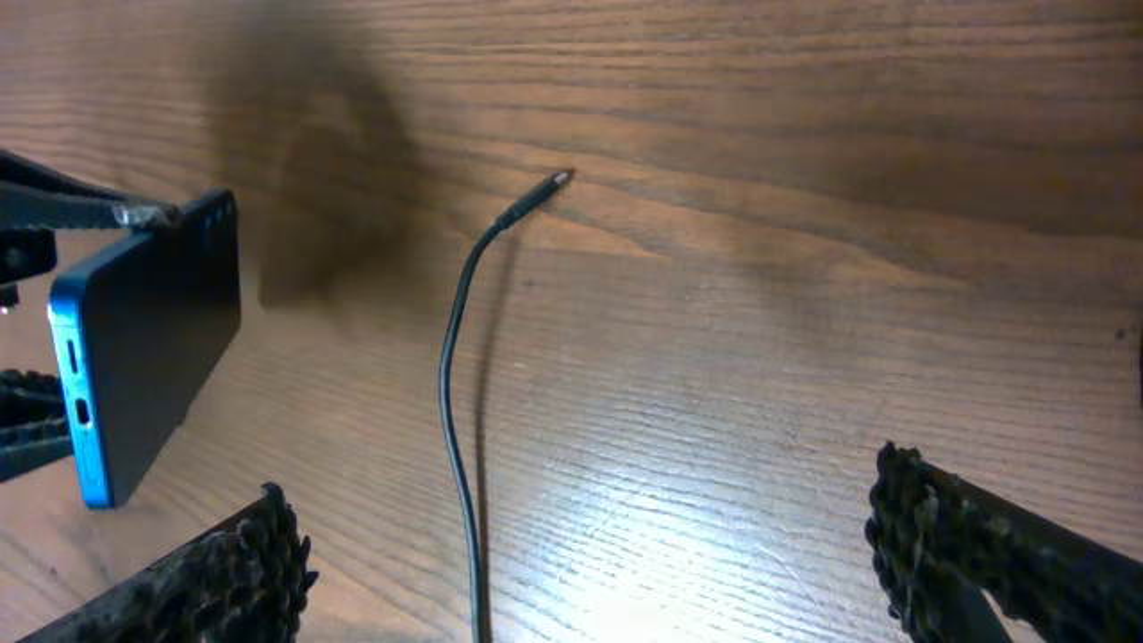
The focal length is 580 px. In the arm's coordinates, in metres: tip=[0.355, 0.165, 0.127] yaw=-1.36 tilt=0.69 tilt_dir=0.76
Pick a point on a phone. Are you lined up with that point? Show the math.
Phone: pixel (145, 306)
Going straight down, the gripper lands at: (710, 460)
Offset right in the image ~ -0.157 m
Offset up in the image ~ 0.051 m
Image right, in the arm's axes = (cos(yaw), sin(yaw)) = (cos(-1.36), sin(-1.36)) = (0.209, -0.978)
Image up, in the arm's axes = (-sin(yaw), cos(yaw)) = (0.978, 0.209)
Move = offset right * image right + offset up * image up = -0.157 * (0.209, -0.978) + 0.051 * (0.978, 0.209) = (0.017, 0.164) m
Target = tip + move = (0.355, 0.165) + (0.017, 0.164) = (0.372, 0.329) m
Distance to move = sqrt(0.017**2 + 0.164**2) = 0.165 m
Lined up (within 0.02 m)? 0.165 >= 0.02, so no
